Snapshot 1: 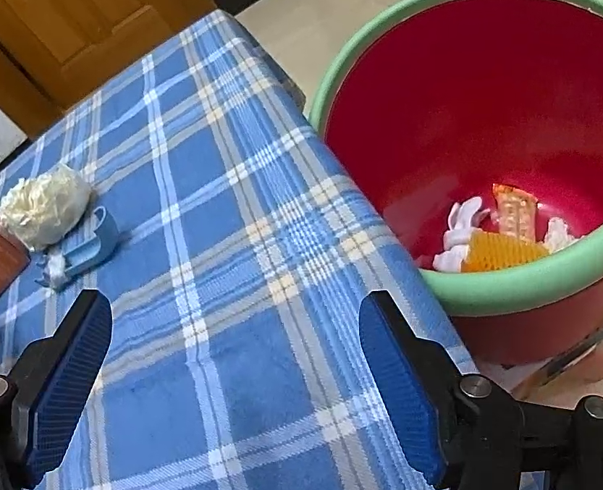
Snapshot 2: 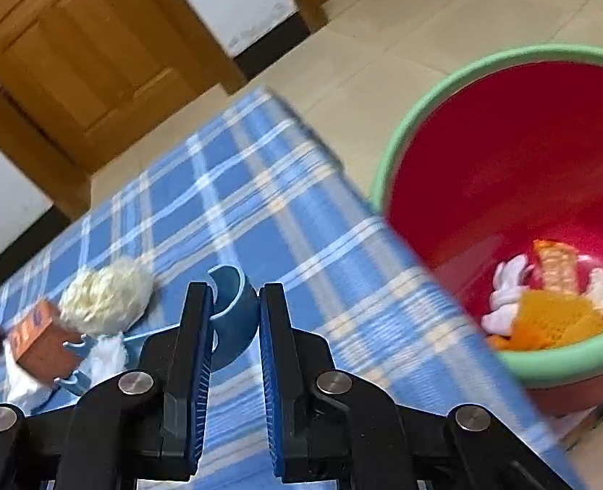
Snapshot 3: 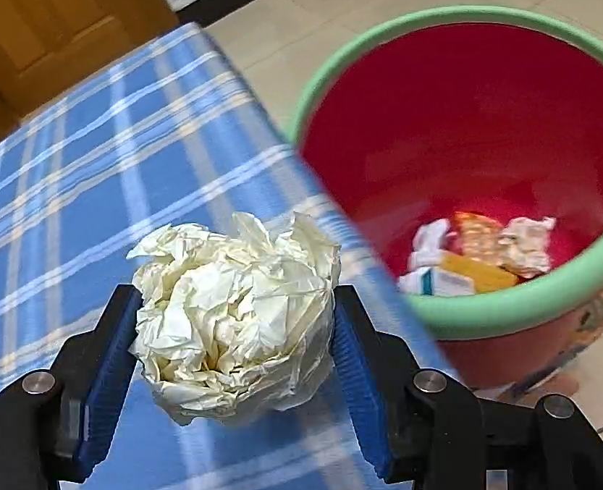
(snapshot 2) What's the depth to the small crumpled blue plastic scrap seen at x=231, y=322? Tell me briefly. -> Looks like 11.9 centimeters.
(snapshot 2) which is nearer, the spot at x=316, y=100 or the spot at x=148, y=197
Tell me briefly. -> Should be the spot at x=148, y=197.
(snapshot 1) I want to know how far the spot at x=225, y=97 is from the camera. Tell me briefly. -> Roughly 30.0 centimeters from the viewpoint.
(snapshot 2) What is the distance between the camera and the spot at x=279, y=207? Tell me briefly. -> I'd estimate 30.9 centimeters.
